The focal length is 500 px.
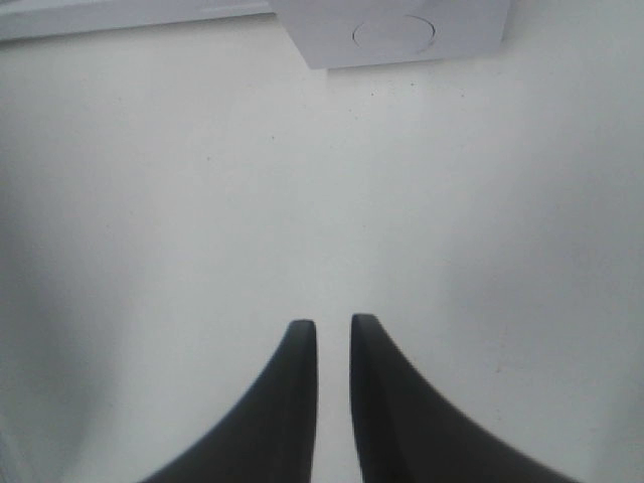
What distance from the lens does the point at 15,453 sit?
0.281 m

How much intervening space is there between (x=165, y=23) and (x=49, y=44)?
0.078 metres

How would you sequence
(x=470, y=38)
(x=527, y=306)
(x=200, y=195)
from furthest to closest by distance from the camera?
(x=200, y=195) → (x=527, y=306) → (x=470, y=38)

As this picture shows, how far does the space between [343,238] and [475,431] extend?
0.619ft

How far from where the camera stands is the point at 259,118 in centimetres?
27.9

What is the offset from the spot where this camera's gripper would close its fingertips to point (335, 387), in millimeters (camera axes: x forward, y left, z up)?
(132, -6, -51)

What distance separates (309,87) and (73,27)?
0.479 feet

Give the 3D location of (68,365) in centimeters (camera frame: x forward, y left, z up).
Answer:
(28.2, 14.1, -7.9)

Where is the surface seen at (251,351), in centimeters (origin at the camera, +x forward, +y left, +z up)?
(9.5, 1.3, -2.4)

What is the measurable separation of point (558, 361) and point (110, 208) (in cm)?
24.8

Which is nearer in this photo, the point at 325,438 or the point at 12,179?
the point at 325,438

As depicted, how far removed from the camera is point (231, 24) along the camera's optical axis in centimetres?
29.0

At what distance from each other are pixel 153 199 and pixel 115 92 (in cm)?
7.1

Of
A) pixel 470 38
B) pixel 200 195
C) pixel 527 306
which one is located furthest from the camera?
pixel 200 195

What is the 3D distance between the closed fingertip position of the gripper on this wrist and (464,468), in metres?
0.051

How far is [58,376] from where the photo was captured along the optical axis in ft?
0.926

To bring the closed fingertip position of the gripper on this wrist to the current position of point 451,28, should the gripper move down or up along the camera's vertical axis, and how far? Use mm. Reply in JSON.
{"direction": "up", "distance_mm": 109}

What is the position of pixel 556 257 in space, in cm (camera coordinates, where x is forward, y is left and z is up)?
(24.2, -11.2, -1.6)

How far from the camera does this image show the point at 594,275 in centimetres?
23.8

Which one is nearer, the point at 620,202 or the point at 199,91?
the point at 620,202

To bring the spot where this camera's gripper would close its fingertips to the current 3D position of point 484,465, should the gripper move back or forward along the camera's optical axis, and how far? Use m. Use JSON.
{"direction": "back", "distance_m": 0.053}

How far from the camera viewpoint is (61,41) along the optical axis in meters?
0.311

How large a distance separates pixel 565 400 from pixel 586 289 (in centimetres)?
5.2

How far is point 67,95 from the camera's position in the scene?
0.305 metres

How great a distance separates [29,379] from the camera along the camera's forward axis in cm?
28.6

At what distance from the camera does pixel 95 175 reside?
294 mm
